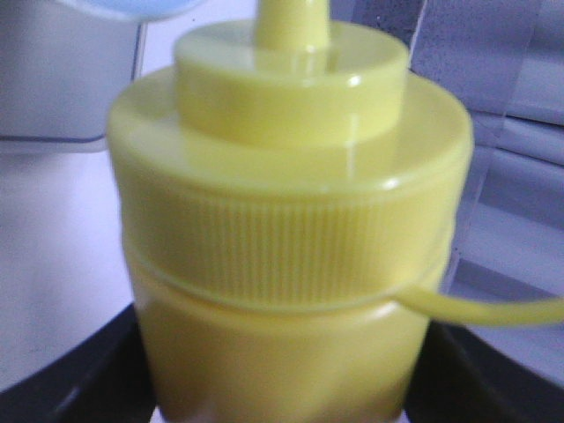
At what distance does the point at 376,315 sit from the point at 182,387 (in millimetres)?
33

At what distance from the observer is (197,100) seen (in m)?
0.065

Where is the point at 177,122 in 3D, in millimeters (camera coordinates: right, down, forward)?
(-16, -12, 68)

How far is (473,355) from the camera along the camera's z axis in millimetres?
77

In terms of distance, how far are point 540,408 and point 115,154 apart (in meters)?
0.073

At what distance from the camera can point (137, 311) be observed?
83 mm

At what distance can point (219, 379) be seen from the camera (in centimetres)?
7.2

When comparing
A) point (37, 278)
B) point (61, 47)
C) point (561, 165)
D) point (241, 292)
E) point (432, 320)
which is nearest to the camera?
point (241, 292)

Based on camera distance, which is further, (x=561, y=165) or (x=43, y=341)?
(x=561, y=165)

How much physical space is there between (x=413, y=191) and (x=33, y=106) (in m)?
0.141

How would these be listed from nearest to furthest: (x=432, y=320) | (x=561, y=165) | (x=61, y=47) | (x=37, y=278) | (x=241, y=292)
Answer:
1. (x=241, y=292)
2. (x=432, y=320)
3. (x=61, y=47)
4. (x=37, y=278)
5. (x=561, y=165)

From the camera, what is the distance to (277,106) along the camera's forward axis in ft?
0.197

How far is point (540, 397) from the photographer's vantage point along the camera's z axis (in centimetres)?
6.6

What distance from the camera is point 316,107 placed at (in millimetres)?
61

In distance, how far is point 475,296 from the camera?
891 mm

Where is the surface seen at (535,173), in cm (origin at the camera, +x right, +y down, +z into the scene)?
(46.0, -5.1, 78.8)

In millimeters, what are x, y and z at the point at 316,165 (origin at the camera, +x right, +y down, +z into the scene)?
(5, -5, 59)

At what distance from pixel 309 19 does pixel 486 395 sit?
0.214 ft

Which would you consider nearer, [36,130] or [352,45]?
[352,45]

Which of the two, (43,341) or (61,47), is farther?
(43,341)

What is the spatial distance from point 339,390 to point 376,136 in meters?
0.043

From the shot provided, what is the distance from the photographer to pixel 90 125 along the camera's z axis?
0.171 metres

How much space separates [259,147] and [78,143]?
131 mm
